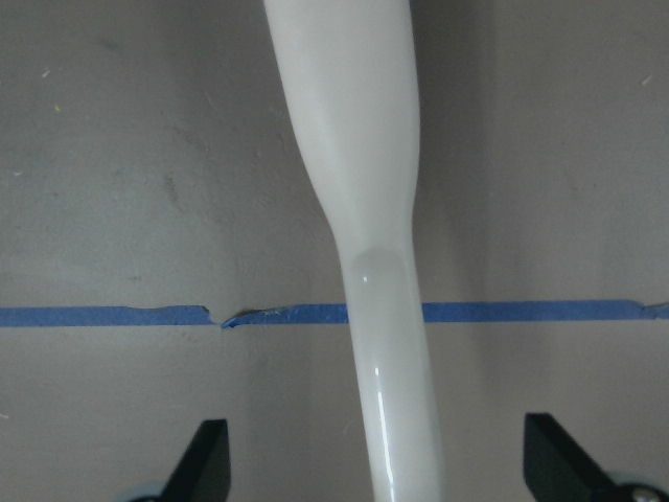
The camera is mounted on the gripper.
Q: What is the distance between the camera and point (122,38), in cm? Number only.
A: 18.1
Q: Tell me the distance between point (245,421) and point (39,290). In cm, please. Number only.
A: 11.4
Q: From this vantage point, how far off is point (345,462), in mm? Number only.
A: 248
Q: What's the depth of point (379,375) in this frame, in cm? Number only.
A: 15.0
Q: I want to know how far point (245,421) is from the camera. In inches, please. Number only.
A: 9.5
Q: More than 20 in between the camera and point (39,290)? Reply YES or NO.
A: NO
